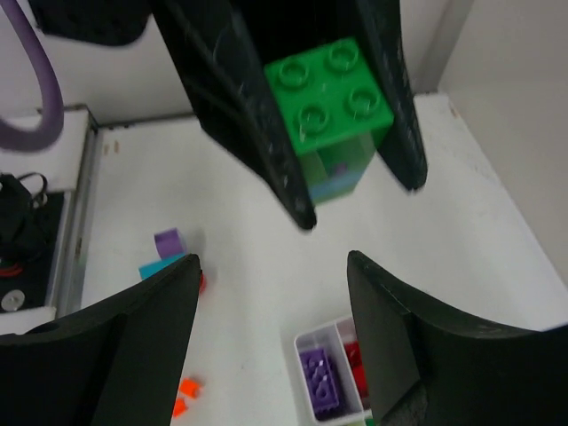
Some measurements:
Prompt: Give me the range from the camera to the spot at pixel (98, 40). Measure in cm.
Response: It's roughly 20.6 cm from the lens.

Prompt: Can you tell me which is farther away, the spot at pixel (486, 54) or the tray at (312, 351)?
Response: That would be the spot at pixel (486, 54).

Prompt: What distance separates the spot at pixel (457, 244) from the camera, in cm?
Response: Estimated at 54.2 cm.

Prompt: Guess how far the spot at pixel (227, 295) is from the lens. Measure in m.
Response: Looks like 0.497 m.

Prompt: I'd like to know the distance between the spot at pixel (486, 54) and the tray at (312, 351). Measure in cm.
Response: About 56.7 cm apart.

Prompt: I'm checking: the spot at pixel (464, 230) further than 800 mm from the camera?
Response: Nope.

